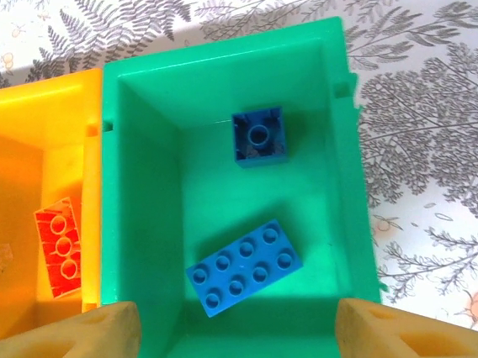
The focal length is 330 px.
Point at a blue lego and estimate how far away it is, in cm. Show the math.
Pixel: (262, 257)
Endpoints: (197, 294), (289, 242)
Size in the image = √((289 − 197)² + (294 − 242)²) = 106 px
Physical size ≈ 6.2 cm
Distance from the camera = focal length × physical size ÷ size in the image = 330 × 6.2 ÷ 106 = 19.3 cm
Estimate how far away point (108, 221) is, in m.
0.15
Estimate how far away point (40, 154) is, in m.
0.25
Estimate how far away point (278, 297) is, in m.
0.20
